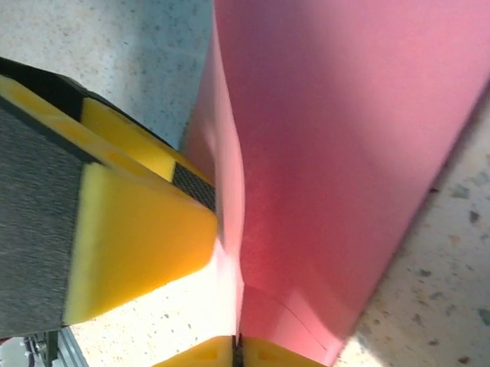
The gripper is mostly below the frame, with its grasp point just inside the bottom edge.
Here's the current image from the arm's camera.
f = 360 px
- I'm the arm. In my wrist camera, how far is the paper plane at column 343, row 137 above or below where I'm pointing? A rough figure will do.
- 2 inches up
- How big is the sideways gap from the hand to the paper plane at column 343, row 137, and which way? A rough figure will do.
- 1 inch to the right
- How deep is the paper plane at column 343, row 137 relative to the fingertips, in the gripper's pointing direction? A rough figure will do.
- 1 inch
